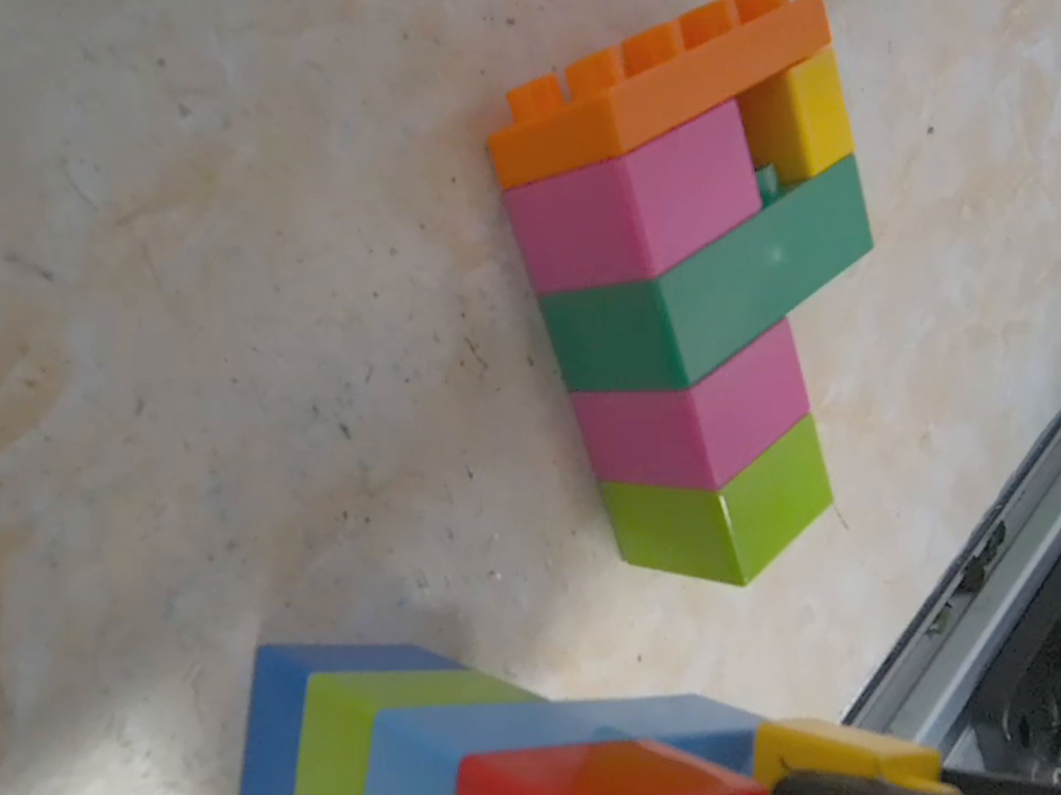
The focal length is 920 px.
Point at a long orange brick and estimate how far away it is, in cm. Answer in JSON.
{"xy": [720, 48], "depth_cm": 15.2}
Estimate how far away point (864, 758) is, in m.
0.120
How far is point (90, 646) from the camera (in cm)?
13.0
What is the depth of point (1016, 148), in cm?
28.2
